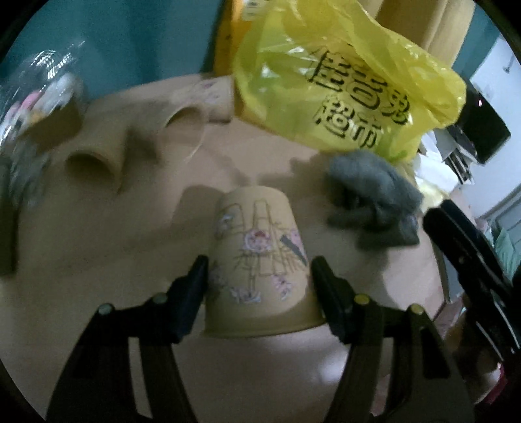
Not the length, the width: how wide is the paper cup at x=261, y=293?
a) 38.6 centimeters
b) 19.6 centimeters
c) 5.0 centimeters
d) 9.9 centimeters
c)
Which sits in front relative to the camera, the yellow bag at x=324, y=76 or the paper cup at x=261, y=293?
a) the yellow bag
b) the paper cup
b)
